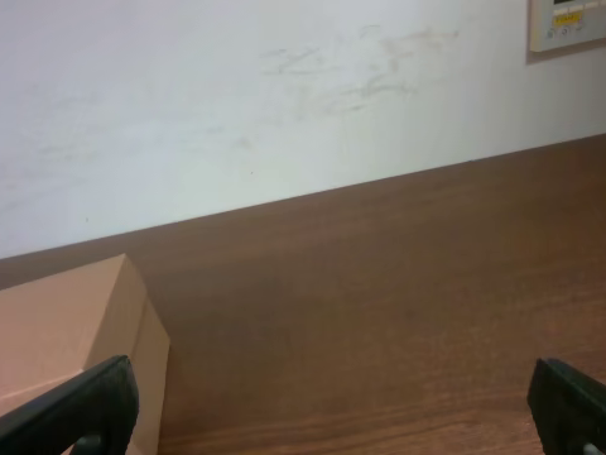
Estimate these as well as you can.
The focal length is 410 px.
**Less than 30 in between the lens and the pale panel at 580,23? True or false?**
true

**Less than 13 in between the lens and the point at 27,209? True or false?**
false

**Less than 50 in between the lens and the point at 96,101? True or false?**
true

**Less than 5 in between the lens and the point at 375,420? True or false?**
false

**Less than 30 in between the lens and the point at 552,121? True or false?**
true

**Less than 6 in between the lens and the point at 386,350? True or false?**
false

